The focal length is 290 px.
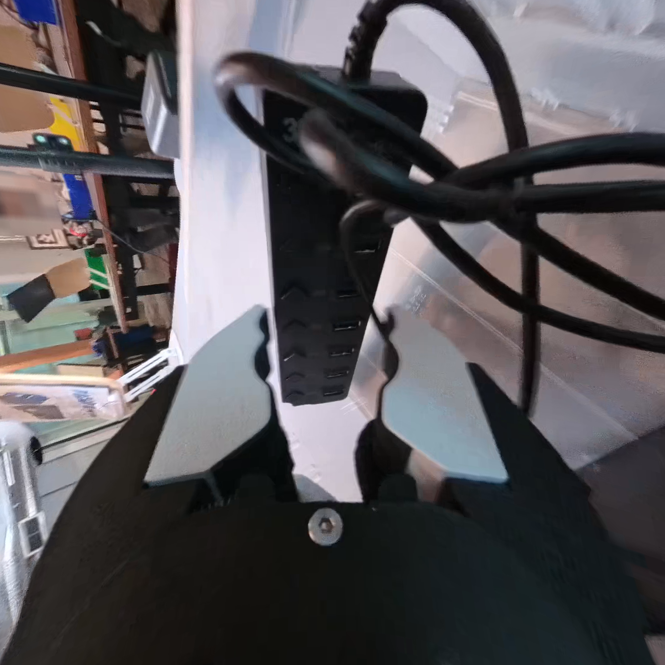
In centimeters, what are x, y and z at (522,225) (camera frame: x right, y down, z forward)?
(5.0, -2.9, 7.6)

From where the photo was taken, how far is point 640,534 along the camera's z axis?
105 mm

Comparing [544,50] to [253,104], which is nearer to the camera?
[544,50]

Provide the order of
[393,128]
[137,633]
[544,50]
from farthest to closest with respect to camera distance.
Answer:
[544,50] → [393,128] → [137,633]

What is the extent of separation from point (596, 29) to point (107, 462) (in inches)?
7.05

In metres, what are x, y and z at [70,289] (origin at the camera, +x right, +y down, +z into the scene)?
(-1.907, -0.317, 2.051)

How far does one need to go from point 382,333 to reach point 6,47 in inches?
69.06

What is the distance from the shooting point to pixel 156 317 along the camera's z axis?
484.3 centimetres

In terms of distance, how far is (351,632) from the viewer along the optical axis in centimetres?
3.9

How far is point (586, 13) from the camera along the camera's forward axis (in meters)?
0.088

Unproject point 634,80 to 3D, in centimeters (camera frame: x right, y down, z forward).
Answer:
(8.8, -7.3, 8.4)

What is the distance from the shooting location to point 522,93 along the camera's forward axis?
4.06 inches

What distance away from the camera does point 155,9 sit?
6.756 ft

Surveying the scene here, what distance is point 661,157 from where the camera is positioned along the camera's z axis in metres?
0.054

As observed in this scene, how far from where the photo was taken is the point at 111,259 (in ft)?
5.751

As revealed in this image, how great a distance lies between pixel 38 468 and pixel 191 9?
22.900 feet

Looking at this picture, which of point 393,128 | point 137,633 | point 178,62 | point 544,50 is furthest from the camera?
point 178,62

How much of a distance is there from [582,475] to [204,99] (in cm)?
34.7

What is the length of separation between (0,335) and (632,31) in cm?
691.9

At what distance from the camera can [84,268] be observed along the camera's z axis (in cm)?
204.6

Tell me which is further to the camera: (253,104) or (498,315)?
(253,104)
